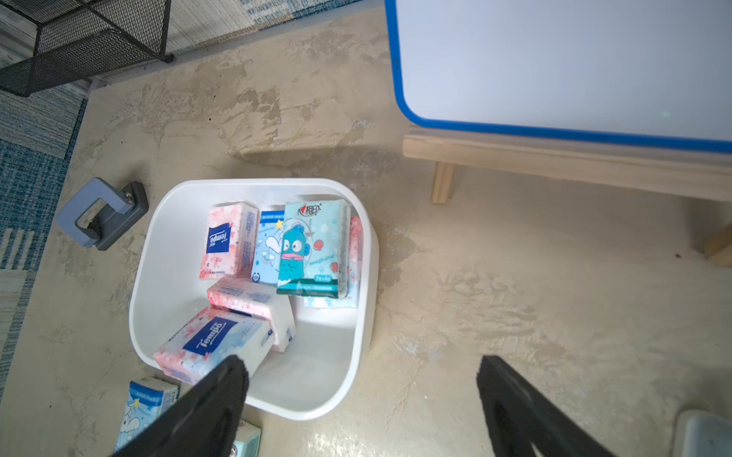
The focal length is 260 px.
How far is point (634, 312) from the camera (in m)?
0.178
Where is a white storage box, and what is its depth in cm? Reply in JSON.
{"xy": [301, 381], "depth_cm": 21.0}
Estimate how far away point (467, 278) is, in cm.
21.8
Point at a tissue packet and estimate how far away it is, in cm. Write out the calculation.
Pixel: (313, 272)
Opposite edges: (282, 245), (347, 249)
Span in pixels = √((347 - 282)² + (249 - 245)²) = 65 px
True span ≈ 5.5 cm
Depth = focal length × true span / span in pixels = 260 × 5.5 / 65 = 22.0 cm
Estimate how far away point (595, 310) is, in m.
0.186
